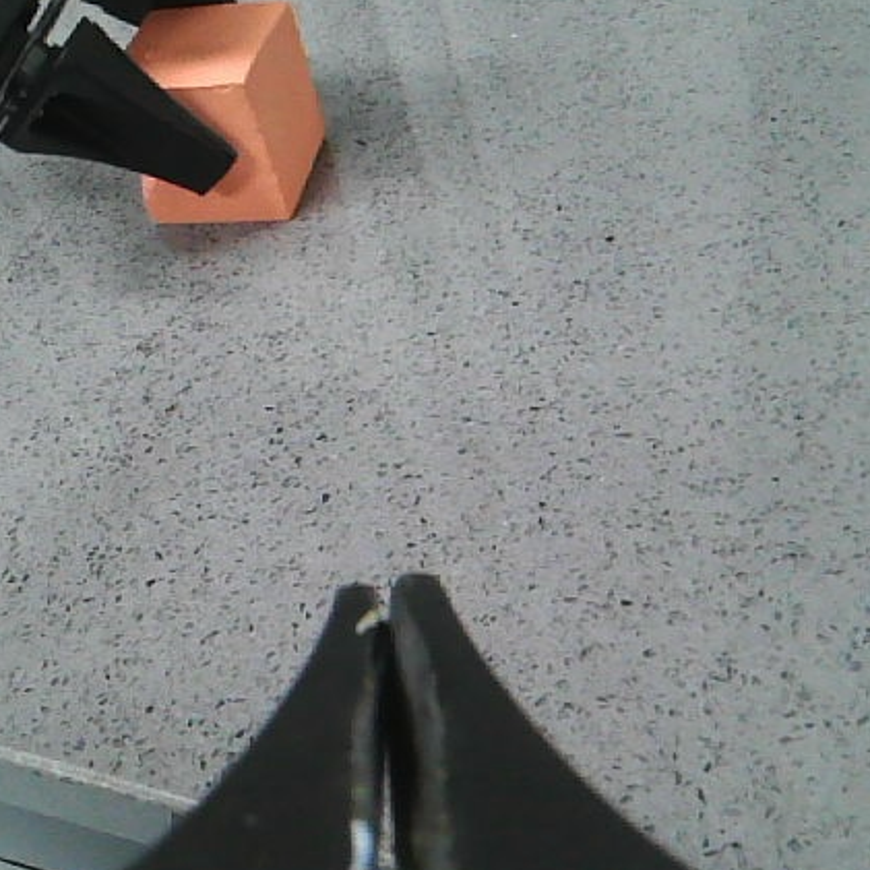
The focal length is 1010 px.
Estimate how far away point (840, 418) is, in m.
0.282
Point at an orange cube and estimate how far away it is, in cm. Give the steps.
Position in the image: (232, 63)
Opposite edges: (218, 4), (240, 220)
Size in the image = √((240 − 218)² + (220 − 4)²) = 217 px
True size ≈ 8.3 cm
Distance = focal length × true size / size in the image = 1010 × 8.3 / 217 = 38.6 cm
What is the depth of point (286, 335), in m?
0.353
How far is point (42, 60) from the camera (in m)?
0.332
